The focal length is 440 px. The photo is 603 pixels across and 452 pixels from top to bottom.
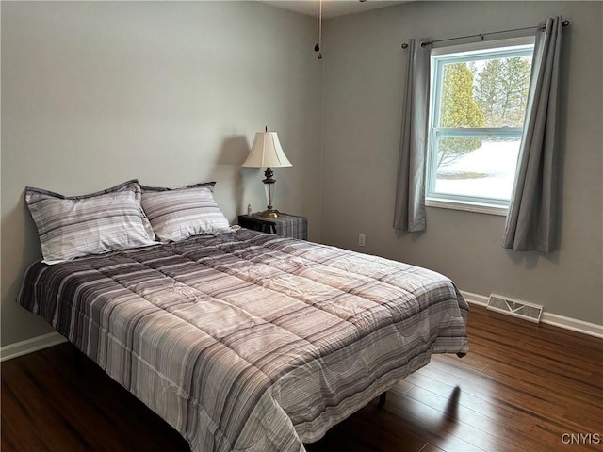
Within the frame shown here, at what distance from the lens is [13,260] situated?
2.69 meters

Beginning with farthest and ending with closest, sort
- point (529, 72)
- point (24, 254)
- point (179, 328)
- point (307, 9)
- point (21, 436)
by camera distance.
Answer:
point (307, 9), point (529, 72), point (24, 254), point (21, 436), point (179, 328)

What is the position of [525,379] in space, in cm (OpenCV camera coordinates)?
(129, 89, 251)

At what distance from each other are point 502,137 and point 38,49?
10.9 feet

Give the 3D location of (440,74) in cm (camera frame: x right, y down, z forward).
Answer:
(120, -130, 374)

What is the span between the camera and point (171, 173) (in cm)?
340

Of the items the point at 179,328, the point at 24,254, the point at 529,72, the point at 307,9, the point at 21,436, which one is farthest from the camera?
the point at 307,9

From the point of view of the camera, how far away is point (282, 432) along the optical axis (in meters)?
1.38

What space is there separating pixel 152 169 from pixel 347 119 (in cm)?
202

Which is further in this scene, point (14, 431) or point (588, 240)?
point (588, 240)

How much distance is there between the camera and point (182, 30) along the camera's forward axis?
3303 millimetres

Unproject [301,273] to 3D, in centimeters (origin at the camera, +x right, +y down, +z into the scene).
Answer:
(0, 26, 240)

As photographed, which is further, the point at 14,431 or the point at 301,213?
the point at 301,213

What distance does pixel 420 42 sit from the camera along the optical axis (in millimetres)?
3652

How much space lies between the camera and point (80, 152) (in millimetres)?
2871

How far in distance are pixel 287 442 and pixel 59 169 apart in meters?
2.32

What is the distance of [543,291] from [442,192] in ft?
3.73

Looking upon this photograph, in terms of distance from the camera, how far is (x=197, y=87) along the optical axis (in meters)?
3.48

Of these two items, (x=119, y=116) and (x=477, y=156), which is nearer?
(x=119, y=116)

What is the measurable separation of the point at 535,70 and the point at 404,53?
1.16 metres

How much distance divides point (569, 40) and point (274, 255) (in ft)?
8.13

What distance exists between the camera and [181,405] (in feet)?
5.19

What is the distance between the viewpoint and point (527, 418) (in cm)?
217
